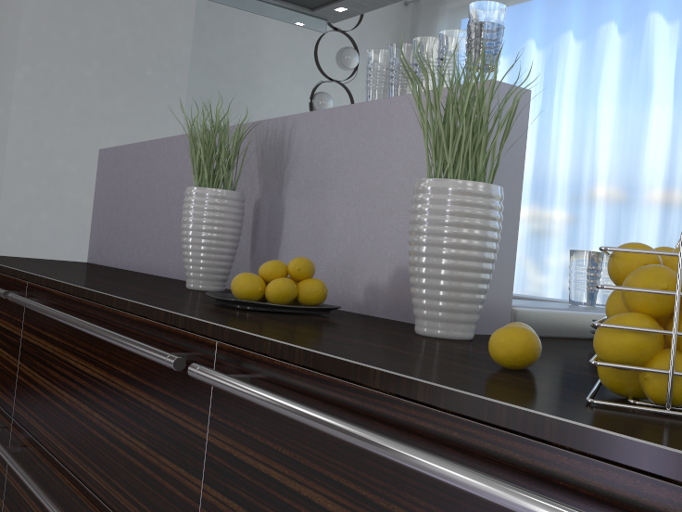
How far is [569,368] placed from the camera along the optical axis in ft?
3.31

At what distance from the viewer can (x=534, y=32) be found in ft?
17.8

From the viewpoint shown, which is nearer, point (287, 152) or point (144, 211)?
point (287, 152)

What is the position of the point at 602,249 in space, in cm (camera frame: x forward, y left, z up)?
(73, -23, 1)

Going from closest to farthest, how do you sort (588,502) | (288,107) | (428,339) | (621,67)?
(588,502)
(428,339)
(621,67)
(288,107)

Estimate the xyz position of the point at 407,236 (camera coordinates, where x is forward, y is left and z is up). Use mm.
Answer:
(1584, -128, 39)

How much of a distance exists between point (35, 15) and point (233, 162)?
278 cm

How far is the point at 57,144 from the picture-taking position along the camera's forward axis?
14.2 feet

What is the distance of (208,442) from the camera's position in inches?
45.4

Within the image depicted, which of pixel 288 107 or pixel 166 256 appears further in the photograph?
pixel 288 107

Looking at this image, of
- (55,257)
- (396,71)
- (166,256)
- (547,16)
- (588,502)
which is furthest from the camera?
(547,16)

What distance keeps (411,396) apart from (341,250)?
0.99 m

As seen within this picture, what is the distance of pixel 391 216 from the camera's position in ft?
5.35

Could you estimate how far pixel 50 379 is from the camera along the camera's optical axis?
1828mm

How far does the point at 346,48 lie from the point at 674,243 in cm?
246

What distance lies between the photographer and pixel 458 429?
738 mm

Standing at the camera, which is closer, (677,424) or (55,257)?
(677,424)

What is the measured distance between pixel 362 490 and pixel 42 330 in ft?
4.23

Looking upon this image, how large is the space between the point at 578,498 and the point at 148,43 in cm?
436

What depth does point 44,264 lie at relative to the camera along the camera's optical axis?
103 inches

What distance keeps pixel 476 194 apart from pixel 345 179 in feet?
1.88

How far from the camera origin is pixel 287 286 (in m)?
1.50

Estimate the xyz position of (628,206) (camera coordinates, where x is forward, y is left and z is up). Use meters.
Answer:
(4.67, -1.65, 0.28)
